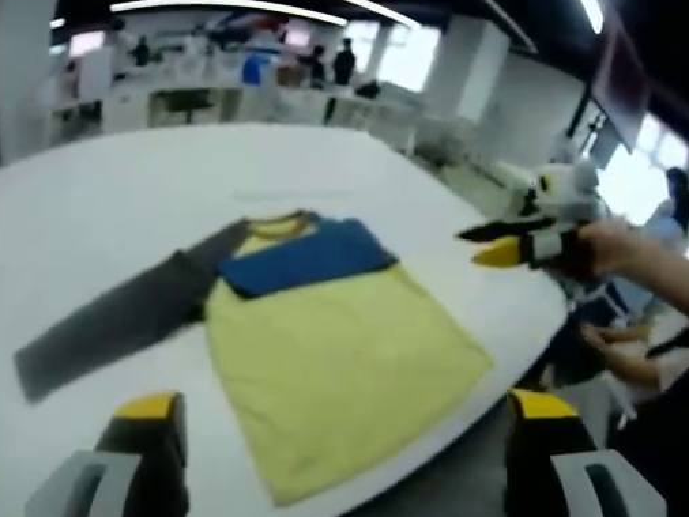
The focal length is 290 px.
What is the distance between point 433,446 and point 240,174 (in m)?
0.683

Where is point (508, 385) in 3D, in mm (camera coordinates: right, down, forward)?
(261, 197, 372)

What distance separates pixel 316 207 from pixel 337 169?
262 mm

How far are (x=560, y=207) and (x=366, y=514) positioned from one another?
1.272ft

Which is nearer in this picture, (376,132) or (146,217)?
(146,217)

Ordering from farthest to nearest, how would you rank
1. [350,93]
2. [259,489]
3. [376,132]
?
1. [350,93]
2. [376,132]
3. [259,489]

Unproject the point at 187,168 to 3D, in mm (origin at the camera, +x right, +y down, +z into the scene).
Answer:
(-397, -235, 634)

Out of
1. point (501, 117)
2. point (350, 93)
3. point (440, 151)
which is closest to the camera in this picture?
point (350, 93)

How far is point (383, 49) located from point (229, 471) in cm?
646.5

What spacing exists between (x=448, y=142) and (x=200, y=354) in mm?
3652

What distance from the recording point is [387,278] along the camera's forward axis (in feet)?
1.626

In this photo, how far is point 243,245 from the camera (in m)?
0.465

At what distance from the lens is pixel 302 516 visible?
18.9 centimetres

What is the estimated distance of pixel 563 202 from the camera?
0.249 m

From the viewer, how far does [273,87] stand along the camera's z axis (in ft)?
6.516

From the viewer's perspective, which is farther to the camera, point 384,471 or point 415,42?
point 415,42

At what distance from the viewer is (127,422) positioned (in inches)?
2.51

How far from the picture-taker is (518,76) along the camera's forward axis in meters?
3.675

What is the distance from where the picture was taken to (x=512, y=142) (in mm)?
4130

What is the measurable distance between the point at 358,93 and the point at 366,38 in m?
3.602

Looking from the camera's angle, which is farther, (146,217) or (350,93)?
(350,93)

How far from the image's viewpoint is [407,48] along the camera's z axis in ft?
14.387

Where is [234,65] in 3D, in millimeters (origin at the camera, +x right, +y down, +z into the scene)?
(-910, -1636, 1916)
